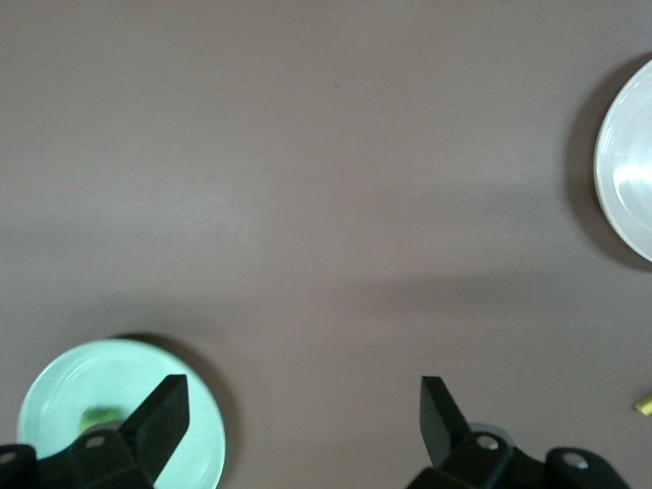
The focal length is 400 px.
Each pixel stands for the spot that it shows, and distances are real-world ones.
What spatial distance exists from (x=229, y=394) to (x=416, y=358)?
18.6 cm

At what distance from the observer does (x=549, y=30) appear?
1.126 ft

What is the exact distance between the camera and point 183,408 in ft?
0.481

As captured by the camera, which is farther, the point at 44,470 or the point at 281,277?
the point at 281,277

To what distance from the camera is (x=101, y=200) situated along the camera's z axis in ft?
1.225

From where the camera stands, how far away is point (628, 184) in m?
0.340

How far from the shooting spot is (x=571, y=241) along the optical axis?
0.361m

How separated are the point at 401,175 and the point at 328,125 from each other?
0.265ft

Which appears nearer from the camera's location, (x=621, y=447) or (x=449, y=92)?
(x=449, y=92)

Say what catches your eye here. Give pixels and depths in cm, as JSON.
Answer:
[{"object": "green plate", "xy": [61, 391], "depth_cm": 38.7}]

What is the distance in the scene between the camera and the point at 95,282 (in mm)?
382

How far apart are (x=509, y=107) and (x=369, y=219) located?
0.525 feet

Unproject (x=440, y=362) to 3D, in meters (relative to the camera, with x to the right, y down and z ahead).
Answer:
(0.107, 0.108, 0.377)

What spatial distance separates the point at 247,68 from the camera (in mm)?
357

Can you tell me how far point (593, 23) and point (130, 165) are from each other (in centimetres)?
43.3

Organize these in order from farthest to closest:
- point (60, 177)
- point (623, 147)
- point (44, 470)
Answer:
point (60, 177)
point (623, 147)
point (44, 470)

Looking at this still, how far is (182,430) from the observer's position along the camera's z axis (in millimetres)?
145

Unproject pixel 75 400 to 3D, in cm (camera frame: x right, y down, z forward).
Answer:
(-25.3, 15.2, 39.1)
